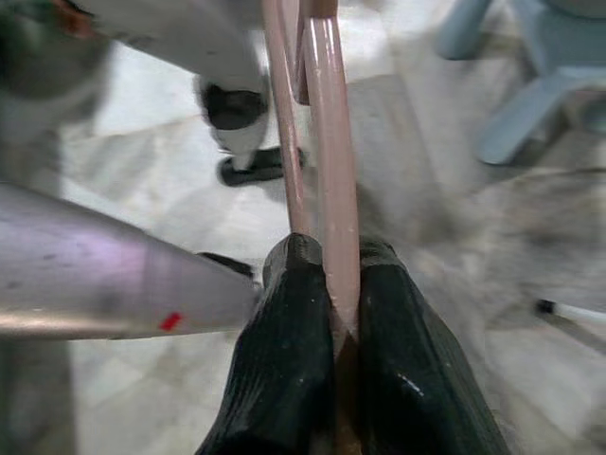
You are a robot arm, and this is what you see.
So how far away from us is the spot at [172, 188] in this picture?
A) 81.8 cm
B) 25.1 cm
C) 147.6 cm
D) 45.3 cm
A
Depth reading at the spot at [516, 50]?
A) 42.9 cm
B) 86.0 cm
B
distance the spot at [516, 50] and the spot at [491, 370]
A) 68.9 cm
B) 116.6 cm
C) 24.1 cm
D) 40.7 cm
A
